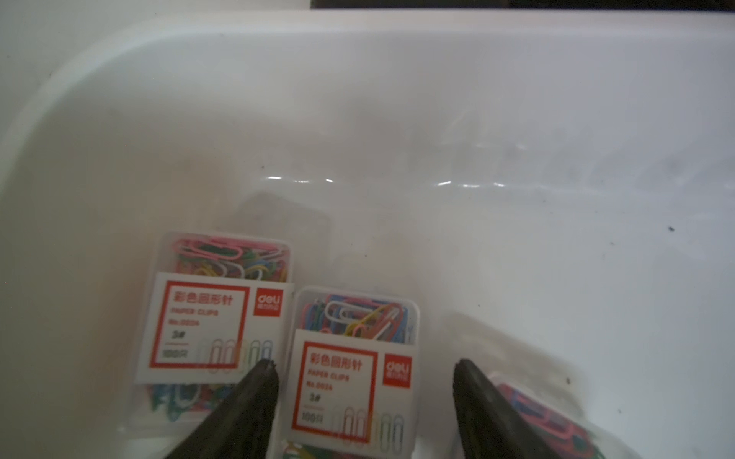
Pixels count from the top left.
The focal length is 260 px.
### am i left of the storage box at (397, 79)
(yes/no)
yes

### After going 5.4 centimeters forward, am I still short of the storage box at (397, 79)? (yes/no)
no

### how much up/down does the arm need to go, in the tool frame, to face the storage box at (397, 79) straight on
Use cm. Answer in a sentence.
You need 9.1 centimeters up.

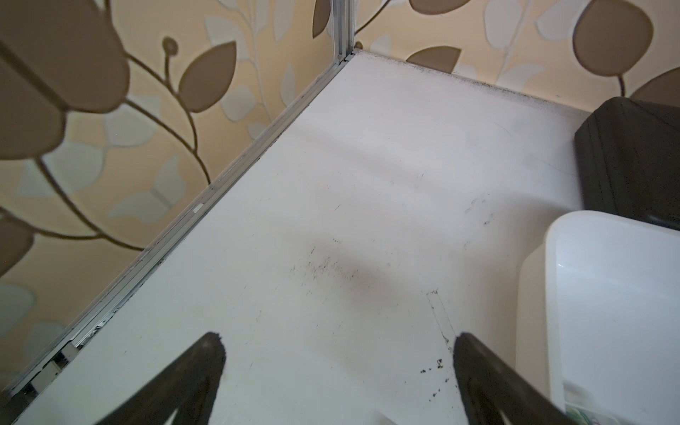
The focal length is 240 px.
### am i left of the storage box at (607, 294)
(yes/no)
yes

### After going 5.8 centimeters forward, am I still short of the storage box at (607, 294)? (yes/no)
yes

